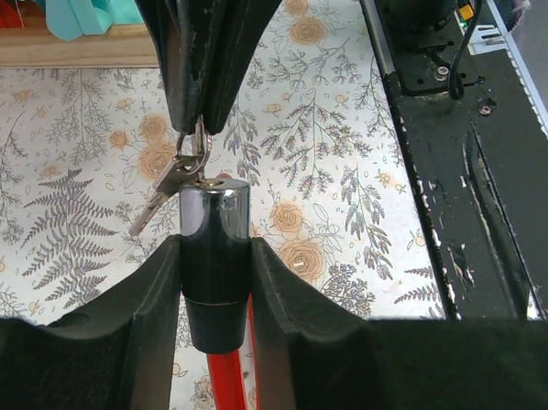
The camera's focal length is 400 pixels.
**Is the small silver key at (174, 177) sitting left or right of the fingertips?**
Left

